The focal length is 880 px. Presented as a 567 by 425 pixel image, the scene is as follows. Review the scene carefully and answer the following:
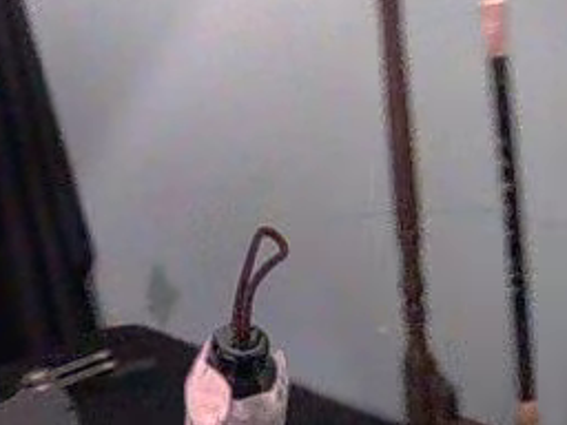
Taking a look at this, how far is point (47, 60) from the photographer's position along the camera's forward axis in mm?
1004

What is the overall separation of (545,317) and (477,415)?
0.102m

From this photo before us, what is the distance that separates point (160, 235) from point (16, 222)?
0.213m

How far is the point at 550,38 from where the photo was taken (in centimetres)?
50.2

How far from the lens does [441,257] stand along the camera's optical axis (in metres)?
0.609

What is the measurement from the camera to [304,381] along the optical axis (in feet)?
2.546

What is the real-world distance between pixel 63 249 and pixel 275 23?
48.2cm

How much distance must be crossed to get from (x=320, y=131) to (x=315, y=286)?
0.439ft

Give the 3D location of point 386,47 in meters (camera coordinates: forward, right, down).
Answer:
(0.424, 0.048, -0.078)

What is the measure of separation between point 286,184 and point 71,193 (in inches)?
15.87

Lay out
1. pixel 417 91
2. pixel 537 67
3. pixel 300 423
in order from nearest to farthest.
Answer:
pixel 537 67 < pixel 417 91 < pixel 300 423

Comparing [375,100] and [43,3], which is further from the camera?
[43,3]

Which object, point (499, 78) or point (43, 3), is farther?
point (43, 3)

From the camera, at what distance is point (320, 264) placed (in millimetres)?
718

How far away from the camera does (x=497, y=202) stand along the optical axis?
0.562 m

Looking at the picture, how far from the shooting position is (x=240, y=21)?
2.333 ft

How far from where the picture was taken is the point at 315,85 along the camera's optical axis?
662mm

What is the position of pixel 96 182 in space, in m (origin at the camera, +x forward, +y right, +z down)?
(0.996, -0.217, -0.035)

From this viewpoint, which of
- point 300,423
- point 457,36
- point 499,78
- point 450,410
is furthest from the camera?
point 300,423

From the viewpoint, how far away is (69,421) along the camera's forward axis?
460 millimetres

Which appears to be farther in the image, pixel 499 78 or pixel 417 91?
pixel 417 91

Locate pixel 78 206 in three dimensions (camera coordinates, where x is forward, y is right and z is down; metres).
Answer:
(1.039, -0.249, -0.007)

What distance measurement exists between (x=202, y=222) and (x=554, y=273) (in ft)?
1.243
